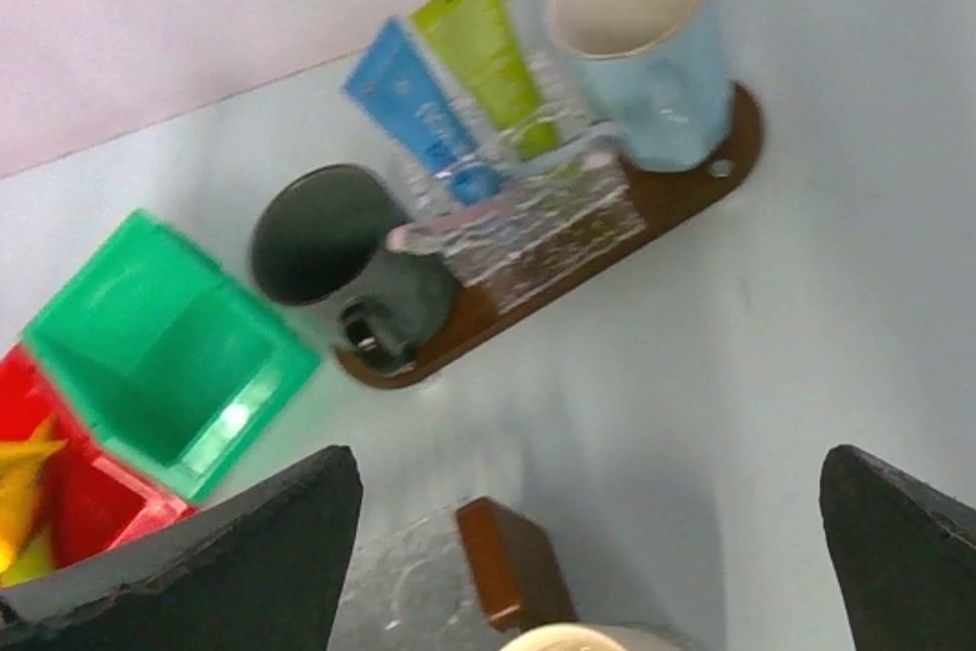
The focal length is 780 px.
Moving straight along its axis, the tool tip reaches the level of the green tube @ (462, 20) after 28.6 centimetres.
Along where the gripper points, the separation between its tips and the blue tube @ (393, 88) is 26.4 centimetres.
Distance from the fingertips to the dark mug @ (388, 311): 30.0 centimetres.
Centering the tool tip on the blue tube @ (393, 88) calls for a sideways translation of 9.5 centimetres to the left.
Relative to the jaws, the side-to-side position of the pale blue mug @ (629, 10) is 2.1 centimetres to the right.
